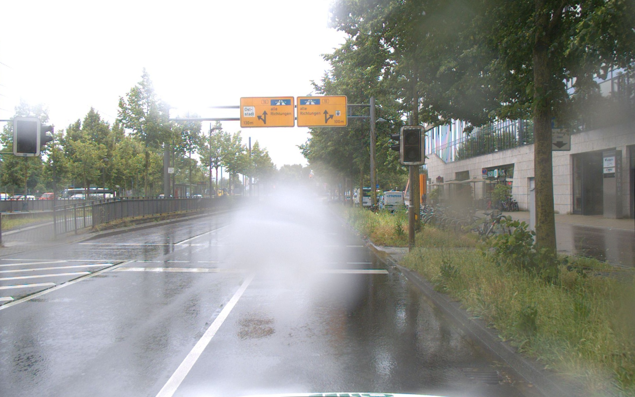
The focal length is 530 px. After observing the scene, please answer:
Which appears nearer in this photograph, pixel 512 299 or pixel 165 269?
pixel 512 299

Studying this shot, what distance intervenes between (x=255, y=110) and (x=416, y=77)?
52.9 feet

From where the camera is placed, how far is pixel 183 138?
119ft

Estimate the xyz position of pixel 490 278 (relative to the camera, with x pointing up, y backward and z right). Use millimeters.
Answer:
(-1014, -6821, 2144)

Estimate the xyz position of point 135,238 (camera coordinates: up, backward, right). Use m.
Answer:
(-1.36, -17.74, -6.23)

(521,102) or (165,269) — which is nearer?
(521,102)

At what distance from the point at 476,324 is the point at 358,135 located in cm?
3177

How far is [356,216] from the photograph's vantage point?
2571 cm

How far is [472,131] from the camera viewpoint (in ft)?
56.9

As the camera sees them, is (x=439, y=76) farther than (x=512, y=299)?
Yes

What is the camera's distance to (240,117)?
31839 mm

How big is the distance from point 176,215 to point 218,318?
24.6 m

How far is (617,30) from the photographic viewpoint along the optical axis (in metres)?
4.97

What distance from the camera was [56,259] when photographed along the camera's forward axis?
11.9 meters

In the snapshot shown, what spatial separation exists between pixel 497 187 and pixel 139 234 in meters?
31.6

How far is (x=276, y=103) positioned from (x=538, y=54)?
81.8 feet

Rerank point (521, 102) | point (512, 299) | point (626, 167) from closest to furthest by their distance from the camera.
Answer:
point (512, 299)
point (521, 102)
point (626, 167)

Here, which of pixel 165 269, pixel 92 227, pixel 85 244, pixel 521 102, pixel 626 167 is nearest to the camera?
pixel 521 102

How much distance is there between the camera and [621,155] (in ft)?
90.8

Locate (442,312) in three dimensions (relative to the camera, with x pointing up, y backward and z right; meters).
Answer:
(-1.71, -8.19, 1.83)

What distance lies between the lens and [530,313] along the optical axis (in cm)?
496

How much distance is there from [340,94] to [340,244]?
89.0 feet

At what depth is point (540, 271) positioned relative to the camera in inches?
272
